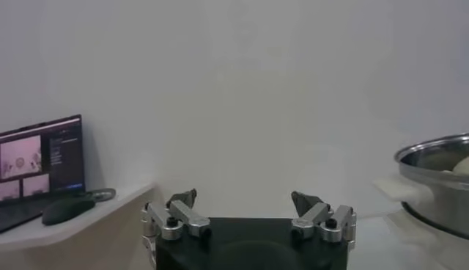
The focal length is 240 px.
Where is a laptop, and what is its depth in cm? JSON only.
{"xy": [41, 148], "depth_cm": 78.3}
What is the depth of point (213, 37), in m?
0.70
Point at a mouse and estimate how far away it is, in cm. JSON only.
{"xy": [67, 208], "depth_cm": 50.7}
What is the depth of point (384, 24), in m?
0.62
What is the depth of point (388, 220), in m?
0.38
